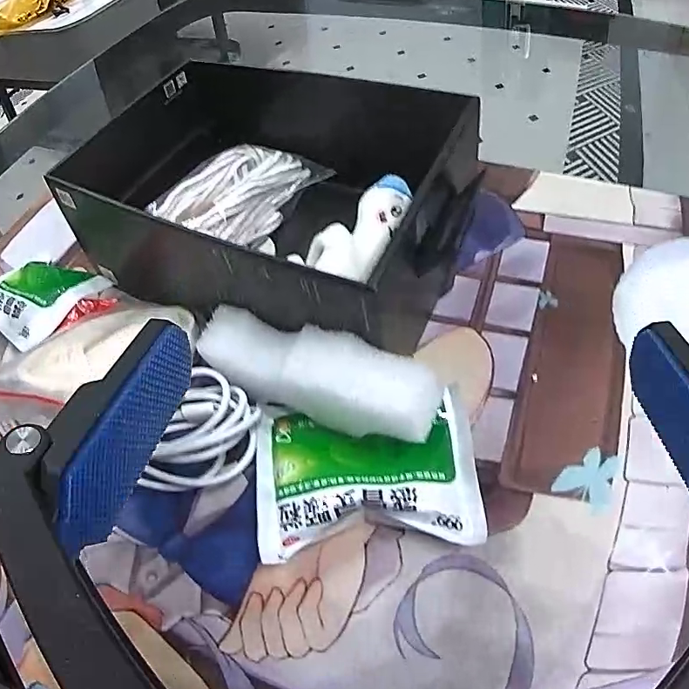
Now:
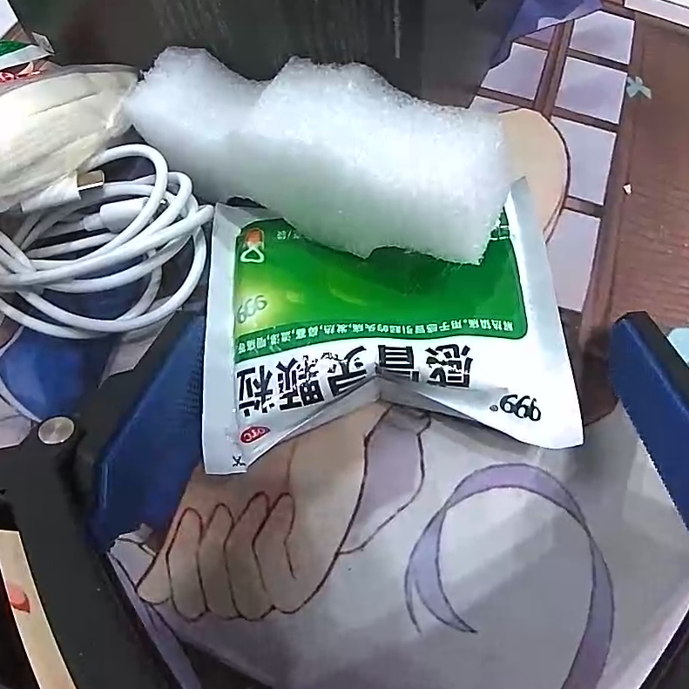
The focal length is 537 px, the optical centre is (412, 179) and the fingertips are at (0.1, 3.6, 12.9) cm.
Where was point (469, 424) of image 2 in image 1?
[422, 533]
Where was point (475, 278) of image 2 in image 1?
[422, 448]
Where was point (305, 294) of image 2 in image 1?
[317, 460]
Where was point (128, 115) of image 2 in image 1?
[199, 351]
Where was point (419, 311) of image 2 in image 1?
[387, 468]
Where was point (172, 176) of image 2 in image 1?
[232, 389]
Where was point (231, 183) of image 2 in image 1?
[272, 396]
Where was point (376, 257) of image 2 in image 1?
[362, 438]
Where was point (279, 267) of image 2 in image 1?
[300, 444]
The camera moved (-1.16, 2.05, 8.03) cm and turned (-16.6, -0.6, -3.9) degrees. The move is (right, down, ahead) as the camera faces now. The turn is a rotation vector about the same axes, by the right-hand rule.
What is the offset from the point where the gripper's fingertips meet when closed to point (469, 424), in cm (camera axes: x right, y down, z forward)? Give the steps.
Same point in image 1: (422, 533)
Lens distortion: too large to triangulate
Depth by eye ≈ 11.1 cm
Right of the camera ≈ 1.3 cm
Down from the camera ≈ 5.5 cm
From the fingertips = (right, down, depth) − fingertips = (1.3, 5.5, 11.1) − (0.1, 3.6, 12.9) = (1.2, 1.9, -1.8) cm
If I closed now, would that point be between the fingertips? maybe
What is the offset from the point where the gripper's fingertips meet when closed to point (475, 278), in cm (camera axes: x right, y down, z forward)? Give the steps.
Same point in image 1: (422, 448)
Lens distortion: noticeable, but triangulation still works here
With the camera's turn undone = (422, 448) rotated by (16.6, 0.6, 3.9) degrees = (415, 274)
Disparity in x = 415 − 475 = -60 px
Pixels from centre = 415 − 412 = 3 px
Depth = (focal length × move right − pixels from centre × move ahead) ÷ disparity = (537 × (-1.16) − 3 × 8.03) ÷ (-60) = (-622.92 − 24.09) ÷ (-60) = -647.01 ÷ (-60) = 10.8 cm
Right of the camera = (x − centre x) × depth ÷ focal length = (475 − 412) × 10.8 ÷ 537 = 1.3 cm
Down from the camera = (y − centre y) × depth ÷ focal length = (278 − 179) × 10.8 ÷ 537 = 2.0 cm
From the fingertips = (right, down, depth) − fingertips = (1.3, 2.0, 10.8) − (0.1, 3.6, 12.9) = (1.2, -1.6, -2.1) cm
If I closed now, would that point be between the fingertips? no
